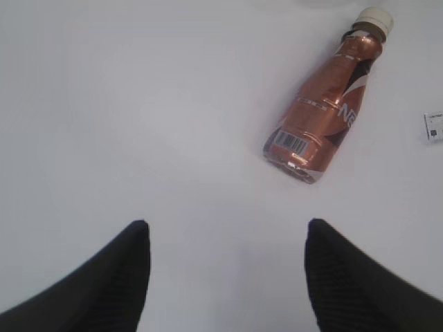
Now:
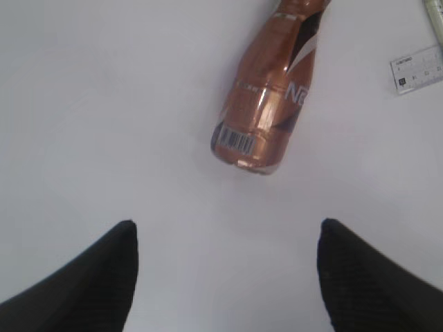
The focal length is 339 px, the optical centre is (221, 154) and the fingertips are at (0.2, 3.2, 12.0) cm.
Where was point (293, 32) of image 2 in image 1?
[350, 67]
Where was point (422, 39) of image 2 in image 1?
out of view
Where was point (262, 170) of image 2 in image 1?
[309, 173]
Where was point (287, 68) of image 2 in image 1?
[343, 92]
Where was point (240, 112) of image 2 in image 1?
[298, 119]
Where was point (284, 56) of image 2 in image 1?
[342, 82]
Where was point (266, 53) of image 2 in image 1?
[327, 79]
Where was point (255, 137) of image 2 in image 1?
[308, 141]
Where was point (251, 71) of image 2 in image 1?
[312, 91]
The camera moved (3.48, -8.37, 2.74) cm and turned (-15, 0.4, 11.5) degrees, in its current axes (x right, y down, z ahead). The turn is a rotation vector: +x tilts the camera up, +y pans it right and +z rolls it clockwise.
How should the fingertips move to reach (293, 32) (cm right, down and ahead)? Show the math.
Same point in image 1: (350, 67)
Lens distortion: small
Without the rotation = (350, 67) rotated by (15, -0.4, -11.5) degrees = (331, -64)
Shift in y = -64 - 32 = -96 px
Pixels from centre = -64 - 154 = -218 px
Depth = (focal length * move down - pixels from centre * move ahead) / shift = (339 * (-8.37) - (-218) * 2.74) / (-96) = (-2837.43 - (-597.32)) / (-96) = -2240.11 / (-96) = 23.3 cm
Right of the camera ≈ 4.8 cm
Down from the camera ≈ -8.3 cm
From the fingertips = (right, down, depth) - fingertips = (4.8, -8.3, 23.3) - (0.2, 3.2, 12.0) = (4.6, -11.5, 11.3) cm
Between the fingers? no
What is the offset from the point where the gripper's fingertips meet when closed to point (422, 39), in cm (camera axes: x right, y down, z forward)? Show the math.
Same point in image 1: out of view, so can't triangulate
Estimated depth ≈ 27.9 cm
Right of the camera ≈ 16.3 cm
Down from the camera ≈ -9.3 cm
From the fingertips = (right, down, depth) - fingertips = (16.3, -9.3, 27.9) - (0.2, 3.2, 12.0) = (16.1, -12.5, 15.9) cm
Between the fingers? no
